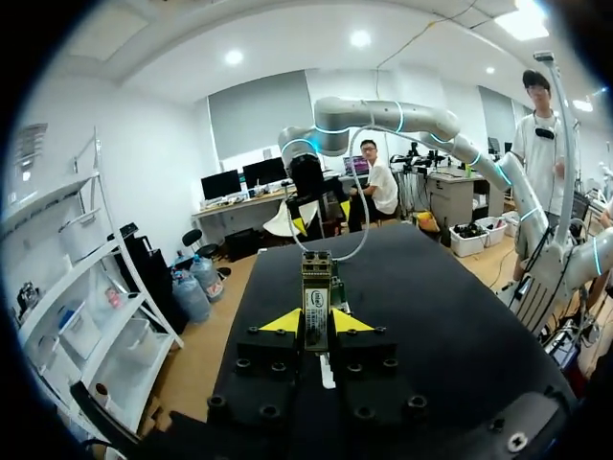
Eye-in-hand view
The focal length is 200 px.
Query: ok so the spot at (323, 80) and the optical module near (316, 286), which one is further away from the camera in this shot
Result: the spot at (323, 80)
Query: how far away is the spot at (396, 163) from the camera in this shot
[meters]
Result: about 2.577 meters
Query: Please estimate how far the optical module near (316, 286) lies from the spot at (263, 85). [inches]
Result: about 137.6 inches
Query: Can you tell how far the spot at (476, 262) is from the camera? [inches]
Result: about 59.6 inches
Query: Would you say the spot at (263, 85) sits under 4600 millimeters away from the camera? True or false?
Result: true
